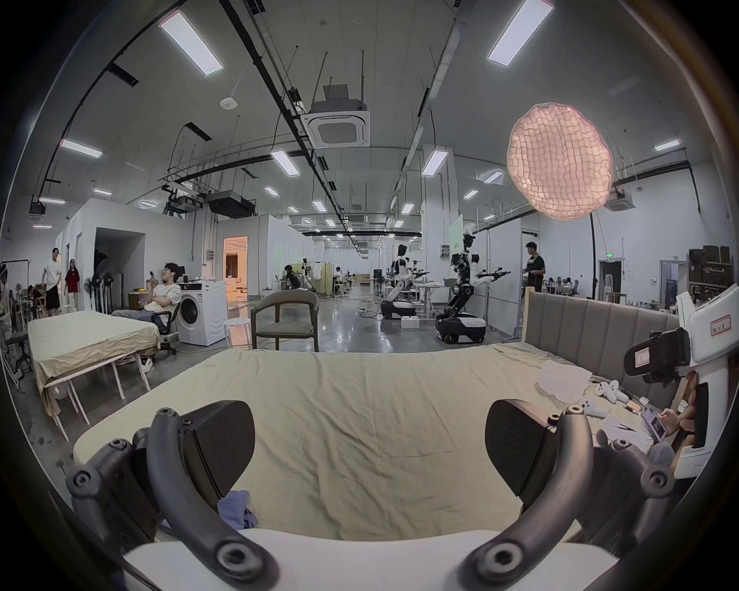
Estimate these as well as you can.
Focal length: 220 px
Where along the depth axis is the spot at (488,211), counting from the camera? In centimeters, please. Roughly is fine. about 872 centimeters
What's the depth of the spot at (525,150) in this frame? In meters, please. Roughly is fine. about 1.06 meters
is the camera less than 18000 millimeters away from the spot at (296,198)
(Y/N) Y
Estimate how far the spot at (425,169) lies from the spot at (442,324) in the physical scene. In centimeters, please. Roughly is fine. about 368 centimeters
